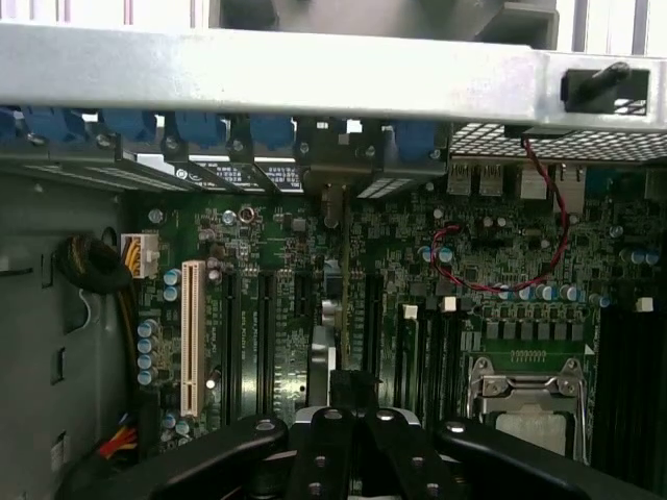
Not the pixel distance, the real one: how far is the surface at (x=569, y=116) from the surface at (x=128, y=34)? Use inches.

around 3.8 inches

From the camera's point of view, is the surface at (x=615, y=319) or the surface at (x=349, y=104) farther away?

the surface at (x=615, y=319)

Any idea how far the surface at (x=323, y=78) is from the surface at (x=590, y=85)? Use inches.

around 2.2 inches

Checking: how far is the surface at (x=615, y=319) from the surface at (x=417, y=254)? Use inches.

around 5.0 inches

In this picture, how far from the camera is the surface at (x=417, y=254)? Use inches.

around 9.4 inches

For this image, determine the depth of the surface at (x=323, y=78). Use inches.

around 3.4 inches

How far does the camera sit from the surface at (x=590, y=85)? Use inches.

around 3.4 inches

Say the depth of the surface at (x=128, y=34). Use inches.

around 3.3 inches

